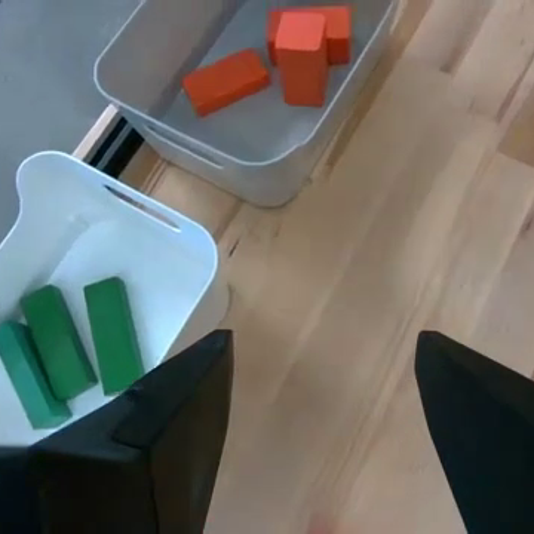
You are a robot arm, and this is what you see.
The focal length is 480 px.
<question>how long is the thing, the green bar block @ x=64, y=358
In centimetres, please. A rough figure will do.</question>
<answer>8 cm</answer>
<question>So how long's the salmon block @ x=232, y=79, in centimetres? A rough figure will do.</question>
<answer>6 cm</answer>
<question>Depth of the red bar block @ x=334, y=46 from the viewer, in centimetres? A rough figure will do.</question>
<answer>35 cm</answer>
